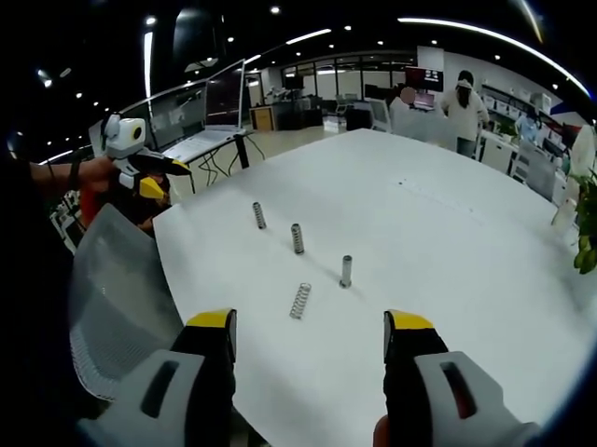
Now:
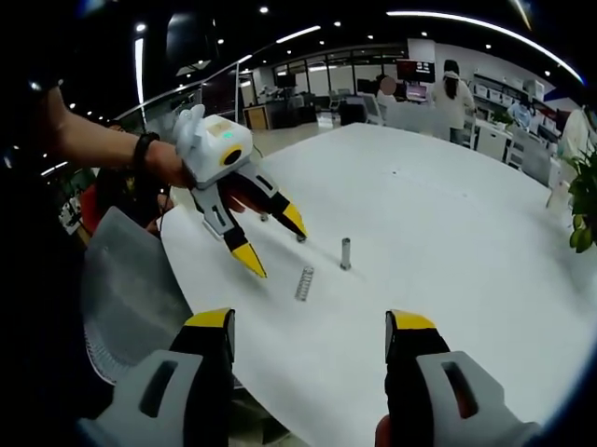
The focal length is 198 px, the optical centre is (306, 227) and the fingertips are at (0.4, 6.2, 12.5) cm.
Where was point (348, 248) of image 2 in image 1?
[349, 266]
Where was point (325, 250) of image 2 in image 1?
[324, 265]
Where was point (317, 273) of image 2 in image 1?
[314, 290]
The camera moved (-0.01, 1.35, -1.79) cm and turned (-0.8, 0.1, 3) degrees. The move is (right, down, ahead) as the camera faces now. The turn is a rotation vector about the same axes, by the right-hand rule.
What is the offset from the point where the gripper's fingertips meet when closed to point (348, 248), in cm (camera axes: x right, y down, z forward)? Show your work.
Match in image 1: (349, 266)
Lens distortion: too large to triangulate
Depth by eye ≈ 26.7 cm
Right of the camera = (x - centre x) * depth / focal length = (348 - 306) * 26.7 / 198 = 5.7 cm
Down from the camera = (y - centre y) * depth / focal length = (248 - 227) * 26.7 / 198 = 2.8 cm
From the fingertips = (right, down, depth) - fingertips = (5.7, 2.8, 26.7) - (0.4, 6.2, 12.5) = (5.3, -3.4, 14.2) cm
If I closed now, would that point be between the fingertips? no
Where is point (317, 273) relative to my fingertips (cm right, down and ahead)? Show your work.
Match in image 1: (314, 290)
Lens distortion: too large to triangulate
Depth by eye ≈ 29.9 cm
Right of the camera ≈ 1.8 cm
Down from the camera ≈ 7.1 cm
From the fingertips = (right, down, depth) - fingertips = (1.8, 7.1, 29.9) - (0.4, 6.2, 12.5) = (1.4, 0.9, 17.4) cm
If I closed now, would that point be between the fingertips? no
